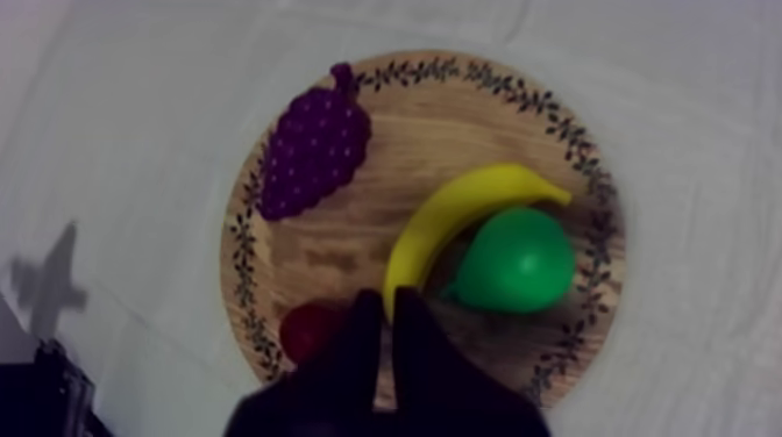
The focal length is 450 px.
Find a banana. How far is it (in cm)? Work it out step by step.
Pixel: (500, 185)
Edge pixels: (385, 275), (535, 174)
Apparent span = √((535 - 385)² + (275 - 174)²) = 181 px
True span ≈ 11.9 cm
Depth = focal length × true span / apparent span = 450 × 11.9 / 181 = 29.6 cm
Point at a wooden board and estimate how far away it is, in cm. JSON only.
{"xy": [466, 115], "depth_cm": 33.0}
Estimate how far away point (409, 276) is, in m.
0.288
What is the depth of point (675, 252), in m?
0.280
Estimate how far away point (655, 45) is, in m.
0.310
